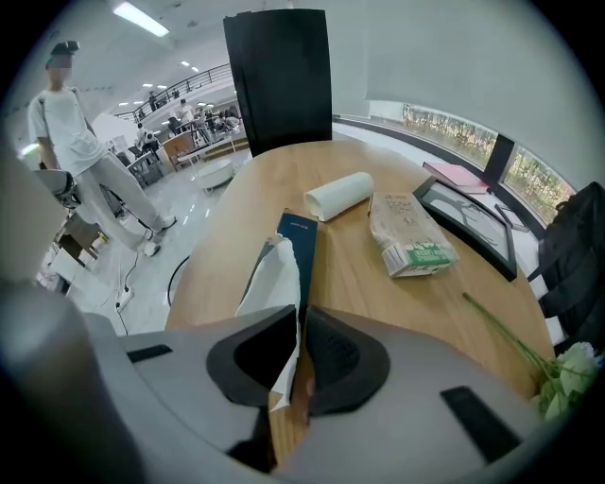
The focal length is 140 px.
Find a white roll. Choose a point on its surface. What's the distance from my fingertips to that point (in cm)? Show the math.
Where the fingertips would meet: at (293, 305), depth ~ 10.7 cm
White roll: at (338, 196), depth ~ 17.5 cm
Ahead = object depth - fingertip depth = 17.5 - 10.7 = 6.8 cm
Right of the fingertips ~ 5.4 cm
Down from the fingertips ~ -10.7 cm
Distance = sqrt(ahead**2 + right**2 + down**2) = sqrt(6.8**2 + 5.4**2 + (-10.7)**2) = 13.8 cm
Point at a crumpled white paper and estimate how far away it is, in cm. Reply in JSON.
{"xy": [271, 280], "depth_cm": 12.0}
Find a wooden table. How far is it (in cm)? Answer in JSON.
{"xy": [350, 274], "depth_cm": 13.1}
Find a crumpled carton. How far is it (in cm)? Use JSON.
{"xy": [408, 236], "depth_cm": 11.1}
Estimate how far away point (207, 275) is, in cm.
14.3
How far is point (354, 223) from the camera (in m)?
0.175
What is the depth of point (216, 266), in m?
0.152
